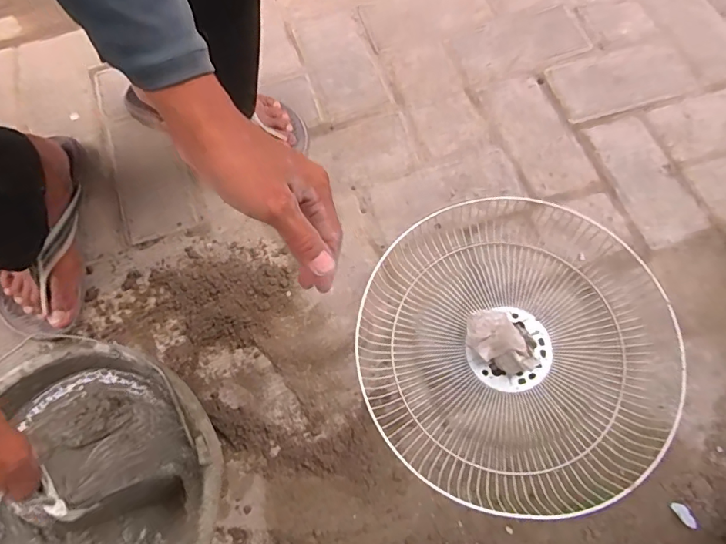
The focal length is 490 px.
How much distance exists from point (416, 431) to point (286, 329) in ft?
0.658

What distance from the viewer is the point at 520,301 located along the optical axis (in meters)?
0.597

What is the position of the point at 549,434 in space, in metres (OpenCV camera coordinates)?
(0.207, 0.181, 0.546)

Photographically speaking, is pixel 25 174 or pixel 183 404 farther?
pixel 25 174

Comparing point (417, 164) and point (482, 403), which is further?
point (417, 164)

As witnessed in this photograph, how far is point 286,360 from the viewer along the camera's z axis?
23.66 inches

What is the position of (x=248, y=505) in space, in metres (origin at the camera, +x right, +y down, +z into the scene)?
(-0.128, 0.262, 0.549)

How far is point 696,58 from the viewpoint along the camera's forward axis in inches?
28.24

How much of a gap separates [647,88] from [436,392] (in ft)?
1.785

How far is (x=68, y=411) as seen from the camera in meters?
0.468

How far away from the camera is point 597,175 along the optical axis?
0.661m

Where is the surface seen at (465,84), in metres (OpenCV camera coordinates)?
(0.152, -0.278, 0.725)

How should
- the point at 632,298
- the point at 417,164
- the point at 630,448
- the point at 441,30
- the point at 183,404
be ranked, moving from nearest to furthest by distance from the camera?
the point at 183,404
the point at 630,448
the point at 632,298
the point at 417,164
the point at 441,30

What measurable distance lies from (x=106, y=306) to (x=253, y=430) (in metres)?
0.254

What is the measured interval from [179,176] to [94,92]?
213mm

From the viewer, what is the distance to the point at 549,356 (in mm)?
567

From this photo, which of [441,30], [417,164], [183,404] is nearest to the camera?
[183,404]

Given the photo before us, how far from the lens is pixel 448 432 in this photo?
555mm

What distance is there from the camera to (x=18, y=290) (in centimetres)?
60.9

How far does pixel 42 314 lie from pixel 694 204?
84.6 centimetres

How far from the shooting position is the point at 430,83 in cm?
72.2

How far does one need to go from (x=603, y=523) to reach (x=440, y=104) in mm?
564

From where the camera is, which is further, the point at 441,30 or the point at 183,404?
the point at 441,30
